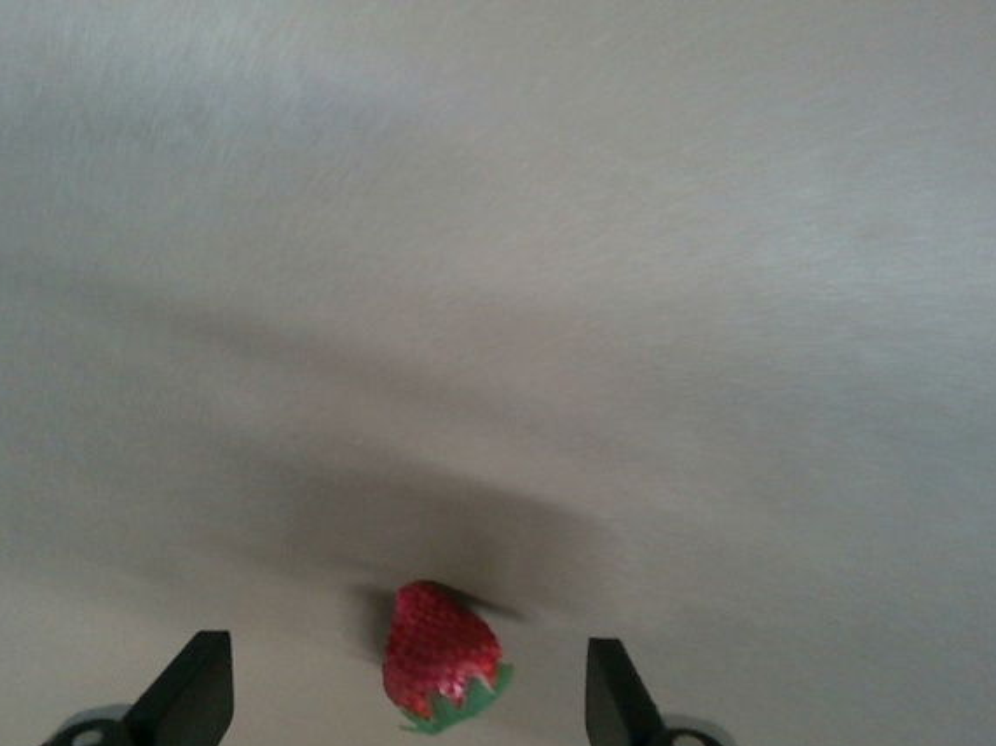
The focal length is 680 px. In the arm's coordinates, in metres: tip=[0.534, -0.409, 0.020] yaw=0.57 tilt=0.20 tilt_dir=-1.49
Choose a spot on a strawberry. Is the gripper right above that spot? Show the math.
Strawberry: at (443, 671)
Going straight down, the gripper lands at: (413, 667)
Offset right in the image ≈ 0.008 m
Offset up in the image ≈ 0.000 m
Image right, in the arm's axes = (cos(yaw), sin(yaw)) = (cos(0.57), sin(0.57)) = (0.842, 0.540)
Image up, in the arm's axes = (-sin(yaw), cos(yaw)) = (-0.540, 0.842)
Move = offset right × image right + offset up × image up = 0.008 × (0.842, 0.540) + 0.000 × (-0.540, 0.842) = (0.007, 0.004) m
New position = tip + move = (0.534, -0.409) + (0.007, 0.004) = (0.541, -0.405) m
Distance to move = √(0.007² + 0.004²) = 0.008 m
Lined up (within 0.02 m)? 0.008 < 0.02, so yes
